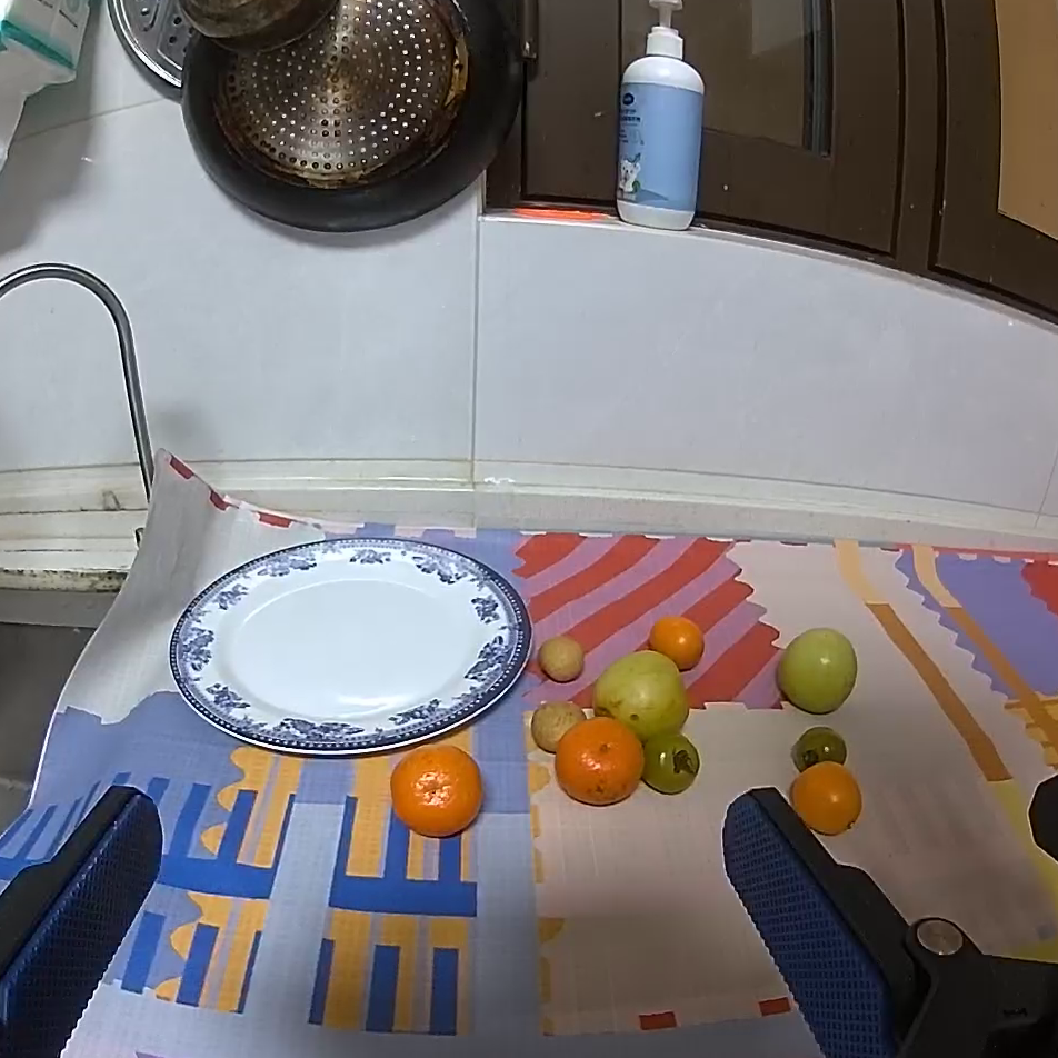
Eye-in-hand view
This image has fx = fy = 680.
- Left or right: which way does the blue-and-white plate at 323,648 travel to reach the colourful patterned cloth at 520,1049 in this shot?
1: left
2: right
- 2
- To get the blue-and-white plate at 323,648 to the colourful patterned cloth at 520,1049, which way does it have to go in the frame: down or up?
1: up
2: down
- 2
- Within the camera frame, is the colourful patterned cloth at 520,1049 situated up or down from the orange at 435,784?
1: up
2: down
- 2
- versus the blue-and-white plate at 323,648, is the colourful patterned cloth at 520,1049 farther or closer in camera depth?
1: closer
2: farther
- 1
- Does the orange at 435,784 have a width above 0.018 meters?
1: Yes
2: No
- 1
